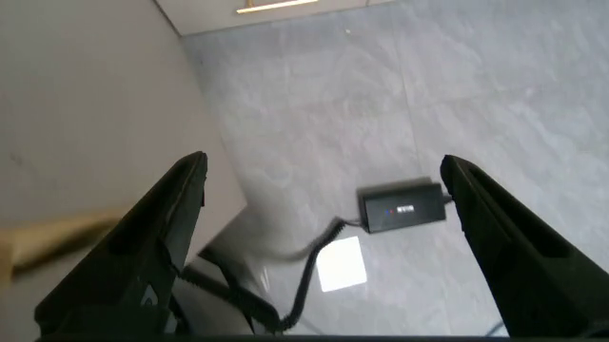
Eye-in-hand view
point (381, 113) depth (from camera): 80.7 cm
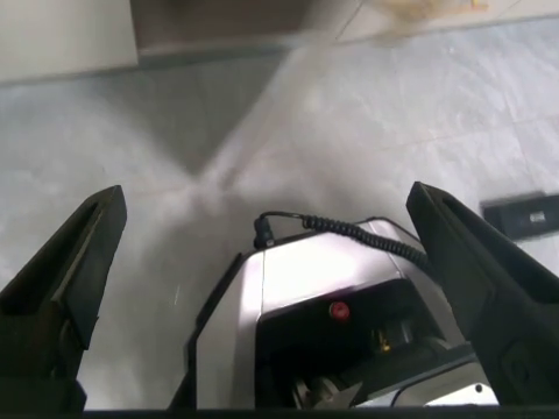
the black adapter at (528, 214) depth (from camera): 95.3 cm
